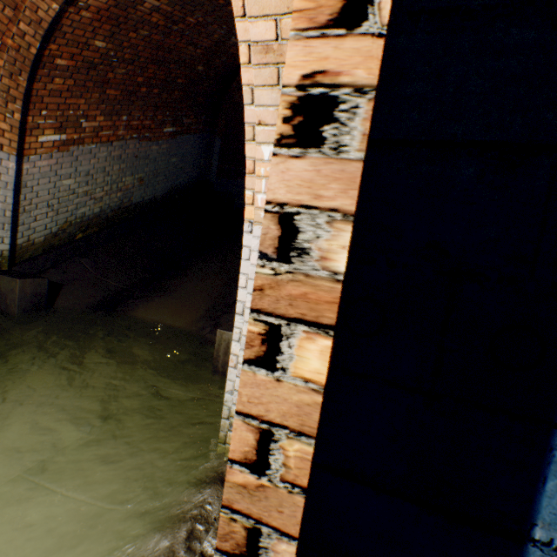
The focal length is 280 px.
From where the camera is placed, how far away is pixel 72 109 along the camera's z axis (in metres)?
4.47

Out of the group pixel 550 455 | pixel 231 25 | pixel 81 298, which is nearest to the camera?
pixel 550 455

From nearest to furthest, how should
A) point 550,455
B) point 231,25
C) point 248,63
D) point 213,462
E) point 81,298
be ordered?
point 550,455, point 248,63, point 213,462, point 81,298, point 231,25

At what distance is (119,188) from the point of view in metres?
5.61

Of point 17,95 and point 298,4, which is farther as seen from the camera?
point 17,95

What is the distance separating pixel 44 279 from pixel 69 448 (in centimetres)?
266

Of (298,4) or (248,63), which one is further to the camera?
(248,63)

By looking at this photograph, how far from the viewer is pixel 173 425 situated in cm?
229

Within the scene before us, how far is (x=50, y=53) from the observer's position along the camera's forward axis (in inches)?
152

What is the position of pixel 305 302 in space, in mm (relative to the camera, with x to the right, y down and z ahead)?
(53, 47, 551)

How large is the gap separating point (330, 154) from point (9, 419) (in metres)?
3.27

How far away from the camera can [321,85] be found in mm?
523

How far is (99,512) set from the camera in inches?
58.3

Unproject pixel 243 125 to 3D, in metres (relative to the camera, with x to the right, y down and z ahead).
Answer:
(-1.52, -6.59, 12.01)

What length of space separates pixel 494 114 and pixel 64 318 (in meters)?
4.82

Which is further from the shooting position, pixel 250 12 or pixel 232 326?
pixel 232 326

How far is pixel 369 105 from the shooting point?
50cm

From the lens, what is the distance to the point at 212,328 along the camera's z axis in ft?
12.2

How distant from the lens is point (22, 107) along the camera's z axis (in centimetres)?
368

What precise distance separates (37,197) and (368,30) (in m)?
5.46

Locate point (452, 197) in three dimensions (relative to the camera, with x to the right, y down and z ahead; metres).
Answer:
(0.46, -0.21, 0.74)

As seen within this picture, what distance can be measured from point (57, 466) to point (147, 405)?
2.65 feet

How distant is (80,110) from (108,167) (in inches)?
37.8
